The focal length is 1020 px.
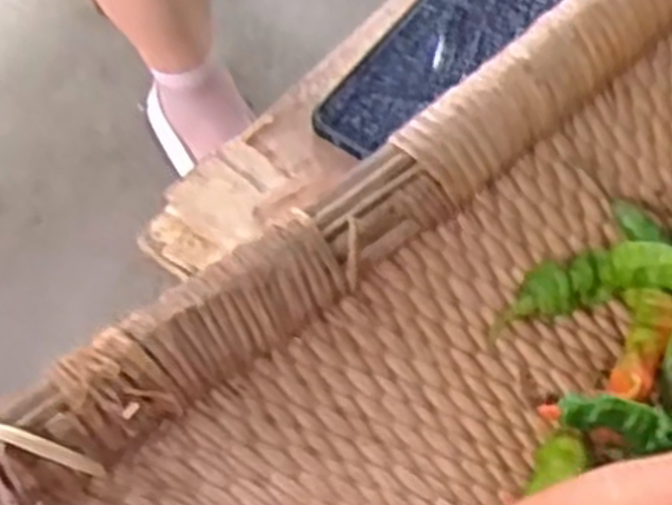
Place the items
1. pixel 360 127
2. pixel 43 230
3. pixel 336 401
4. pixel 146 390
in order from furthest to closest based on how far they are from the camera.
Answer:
pixel 43 230, pixel 360 127, pixel 336 401, pixel 146 390

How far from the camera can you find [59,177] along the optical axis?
1.060 meters

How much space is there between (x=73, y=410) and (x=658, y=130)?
28.2 centimetres

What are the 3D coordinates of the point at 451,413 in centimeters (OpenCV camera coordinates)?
(4.8, 6.7, 42.0)

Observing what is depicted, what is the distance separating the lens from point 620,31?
43.0 centimetres

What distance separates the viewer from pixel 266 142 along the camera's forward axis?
0.515 meters

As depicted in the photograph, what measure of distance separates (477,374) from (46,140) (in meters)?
0.758

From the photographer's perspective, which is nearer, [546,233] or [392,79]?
[546,233]

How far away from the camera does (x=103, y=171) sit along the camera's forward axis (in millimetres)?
1062

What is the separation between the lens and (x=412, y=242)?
422mm

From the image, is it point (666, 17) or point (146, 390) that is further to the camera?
point (666, 17)

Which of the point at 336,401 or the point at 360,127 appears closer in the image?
the point at 336,401

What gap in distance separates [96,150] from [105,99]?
62 millimetres

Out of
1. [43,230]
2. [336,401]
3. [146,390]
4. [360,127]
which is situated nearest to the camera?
[146,390]

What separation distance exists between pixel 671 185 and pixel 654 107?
3.8 cm

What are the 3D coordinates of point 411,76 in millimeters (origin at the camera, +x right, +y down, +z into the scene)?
(40, -94, 539)

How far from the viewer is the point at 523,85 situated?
1.367 ft

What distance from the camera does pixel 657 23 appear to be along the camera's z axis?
1.435 ft

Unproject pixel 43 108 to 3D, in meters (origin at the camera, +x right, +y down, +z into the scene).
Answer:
(-0.306, -0.152, 1.093)

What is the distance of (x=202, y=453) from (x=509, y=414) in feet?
0.424

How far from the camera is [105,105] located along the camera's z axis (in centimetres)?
109.7

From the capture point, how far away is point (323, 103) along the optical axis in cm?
52.0

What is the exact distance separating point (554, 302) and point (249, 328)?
5.07 inches
